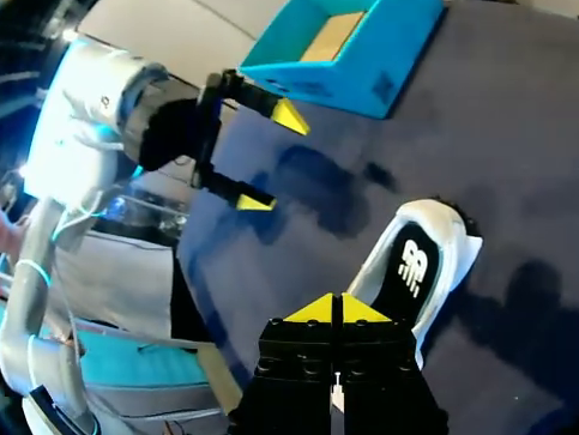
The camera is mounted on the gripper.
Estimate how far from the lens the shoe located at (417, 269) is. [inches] It's 8.6in away.
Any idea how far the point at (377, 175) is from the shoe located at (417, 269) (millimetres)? About 178mm apart.
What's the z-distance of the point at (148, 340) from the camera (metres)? Its depth is about 0.749m.
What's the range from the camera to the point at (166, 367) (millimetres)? The depth is 1954mm.
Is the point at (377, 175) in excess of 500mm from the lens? nope
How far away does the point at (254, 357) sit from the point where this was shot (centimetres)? Roughly 47.4cm from the viewpoint.
